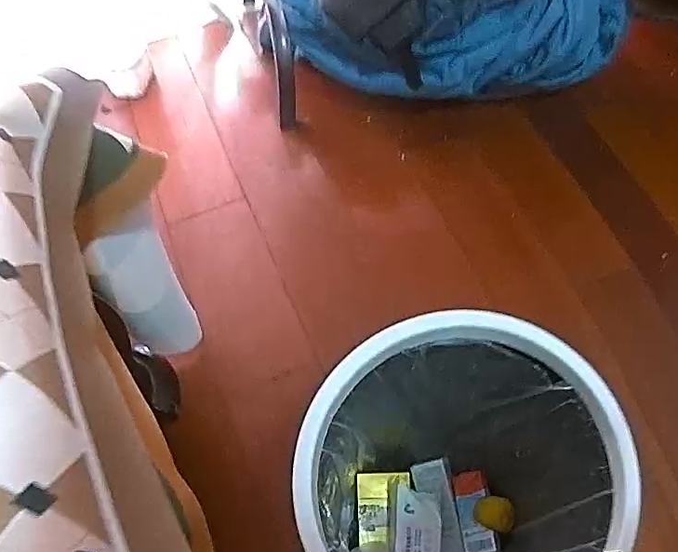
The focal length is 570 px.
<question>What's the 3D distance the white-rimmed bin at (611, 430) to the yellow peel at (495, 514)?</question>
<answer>Around 7.7 in</answer>
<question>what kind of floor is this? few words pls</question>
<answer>Reddish-brown wood planks</answer>
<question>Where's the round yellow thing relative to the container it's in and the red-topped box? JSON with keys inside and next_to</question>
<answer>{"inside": "bin", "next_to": "red-topped box"}</answer>
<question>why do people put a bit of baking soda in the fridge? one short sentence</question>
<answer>It helps absorb unwanted smells.</answer>
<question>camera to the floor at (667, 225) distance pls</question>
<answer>Around 32.3 in</answer>
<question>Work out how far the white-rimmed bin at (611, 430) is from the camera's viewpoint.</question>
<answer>Around 14.8 in</answer>
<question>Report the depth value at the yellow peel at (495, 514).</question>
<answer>Around 20.4 in</answer>
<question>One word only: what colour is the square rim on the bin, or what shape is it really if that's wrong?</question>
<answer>Round</answer>
